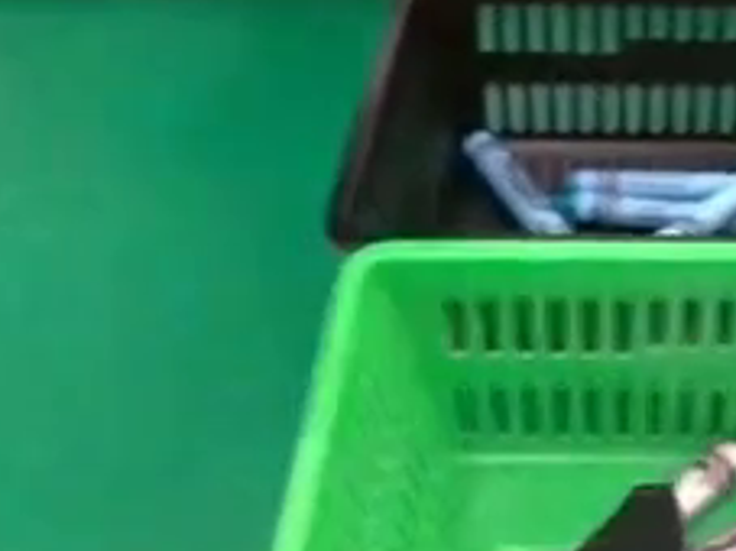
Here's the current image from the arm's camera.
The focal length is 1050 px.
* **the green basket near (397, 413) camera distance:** 22 cm
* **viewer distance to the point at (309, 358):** 28 cm
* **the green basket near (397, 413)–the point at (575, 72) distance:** 13 cm
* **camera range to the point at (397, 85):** 27 cm
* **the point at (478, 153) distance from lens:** 30 cm
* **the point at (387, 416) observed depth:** 21 cm
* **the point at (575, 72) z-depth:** 29 cm
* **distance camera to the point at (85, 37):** 39 cm
